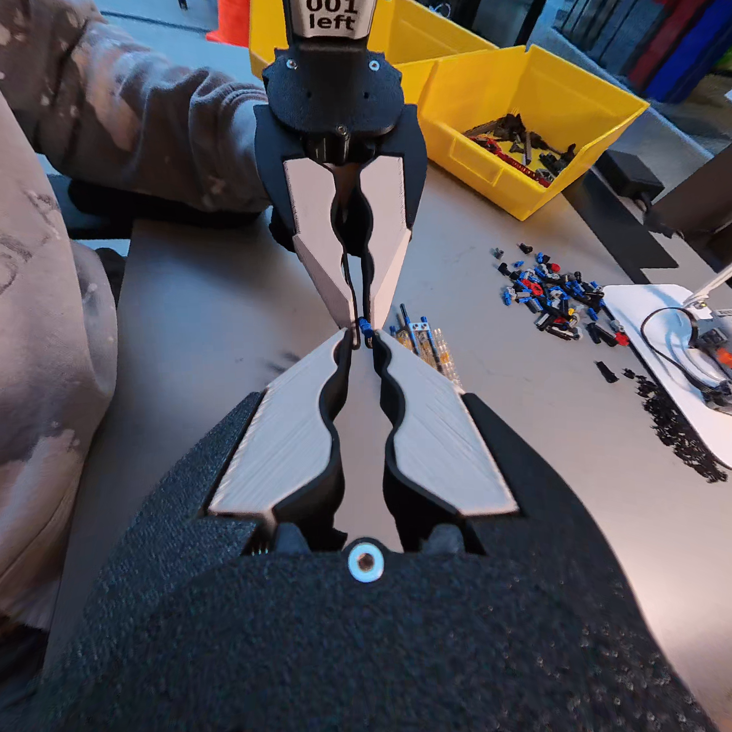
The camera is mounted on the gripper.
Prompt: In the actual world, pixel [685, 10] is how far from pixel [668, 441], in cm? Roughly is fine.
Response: 549

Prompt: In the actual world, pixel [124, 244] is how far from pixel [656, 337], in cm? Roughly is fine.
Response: 60

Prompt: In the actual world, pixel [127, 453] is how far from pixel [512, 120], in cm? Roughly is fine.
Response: 75

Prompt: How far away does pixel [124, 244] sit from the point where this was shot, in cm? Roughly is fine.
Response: 33

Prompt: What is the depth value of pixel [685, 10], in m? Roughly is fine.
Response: 3.11

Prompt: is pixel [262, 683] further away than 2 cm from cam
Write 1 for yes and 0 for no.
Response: 1

